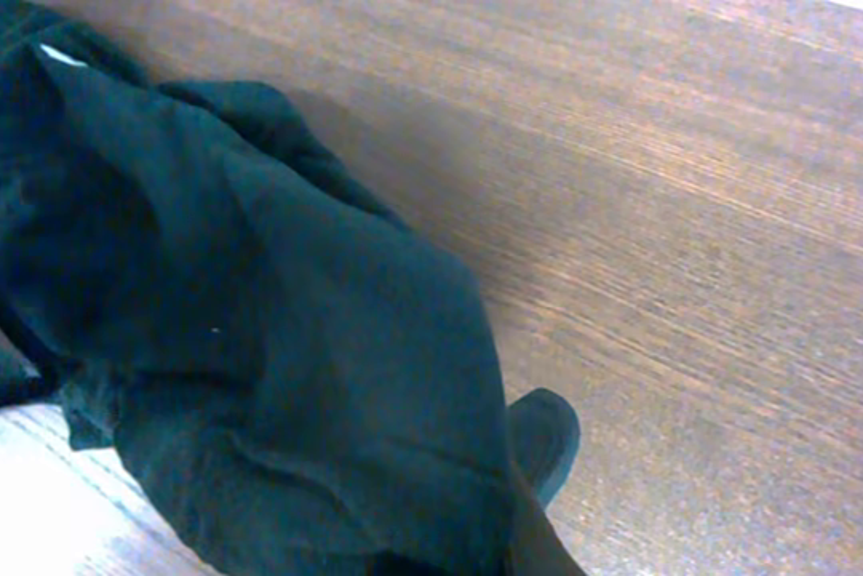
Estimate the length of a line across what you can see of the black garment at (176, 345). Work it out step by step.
Actual size: about 19.5 cm
Edge pixels: (80, 448), (342, 170)
Apparent size = sqrt((342 - 80)^2 + (448 - 170)^2) = 382 px
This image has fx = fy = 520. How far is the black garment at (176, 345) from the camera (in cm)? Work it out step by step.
Distance from the camera = focal length * actual size / apparent size = 520 * 19.5 / 382 = 26.5 cm
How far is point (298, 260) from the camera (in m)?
0.25
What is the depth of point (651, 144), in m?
0.28
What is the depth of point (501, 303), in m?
0.26
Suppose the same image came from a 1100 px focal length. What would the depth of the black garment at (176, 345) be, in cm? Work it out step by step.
Distance from the camera = focal length * actual size / apparent size = 1100 * 19.5 / 382 = 56.2 cm
